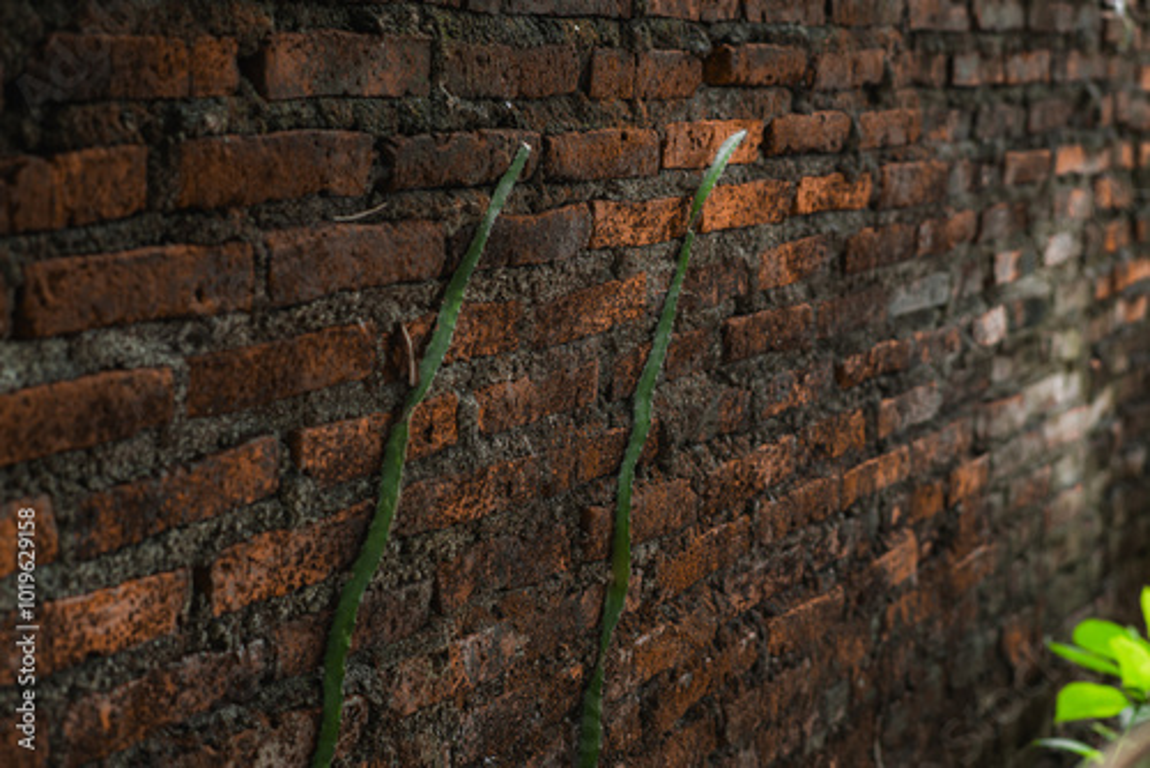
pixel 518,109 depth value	1.63 m
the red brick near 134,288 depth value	1.34 m
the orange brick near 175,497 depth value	1.39 m
